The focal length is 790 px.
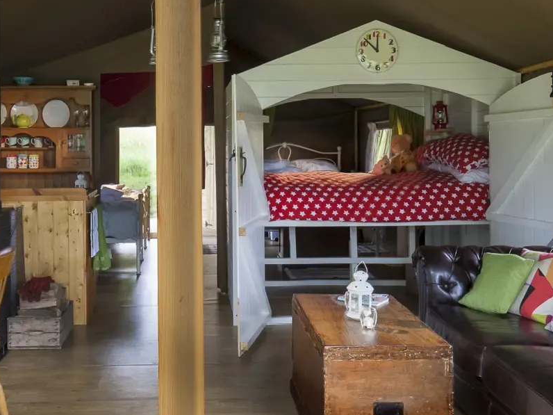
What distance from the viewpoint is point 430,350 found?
3032 mm

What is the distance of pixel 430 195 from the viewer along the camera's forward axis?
19.6 feet

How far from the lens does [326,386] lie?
9.80 ft

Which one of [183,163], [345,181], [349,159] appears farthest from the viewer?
[349,159]

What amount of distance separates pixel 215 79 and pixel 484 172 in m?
2.13

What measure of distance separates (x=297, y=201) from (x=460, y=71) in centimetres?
145

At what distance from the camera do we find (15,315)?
479cm

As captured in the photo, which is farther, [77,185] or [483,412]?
[77,185]

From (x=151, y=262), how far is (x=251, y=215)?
3931 millimetres

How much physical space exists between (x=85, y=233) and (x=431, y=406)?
2959 mm

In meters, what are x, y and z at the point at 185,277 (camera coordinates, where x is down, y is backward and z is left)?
(0.15, -1.73, 0.20)

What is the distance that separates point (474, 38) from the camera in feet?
17.5

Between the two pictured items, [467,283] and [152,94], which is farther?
[152,94]

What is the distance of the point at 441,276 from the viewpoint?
4.33 metres

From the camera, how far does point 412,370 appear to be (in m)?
3.03

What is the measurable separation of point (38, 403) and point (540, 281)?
248cm

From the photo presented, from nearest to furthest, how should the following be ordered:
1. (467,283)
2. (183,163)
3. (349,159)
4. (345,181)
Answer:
1. (183,163)
2. (467,283)
3. (345,181)
4. (349,159)

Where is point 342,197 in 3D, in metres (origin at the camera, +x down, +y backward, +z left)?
(-0.08, -5.96, -0.48)

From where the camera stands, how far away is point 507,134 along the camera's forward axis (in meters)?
5.43

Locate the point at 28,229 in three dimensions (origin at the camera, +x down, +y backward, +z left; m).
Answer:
(0.15, -5.18, 1.68)

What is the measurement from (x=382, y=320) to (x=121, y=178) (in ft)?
21.8

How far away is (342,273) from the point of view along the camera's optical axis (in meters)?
7.59
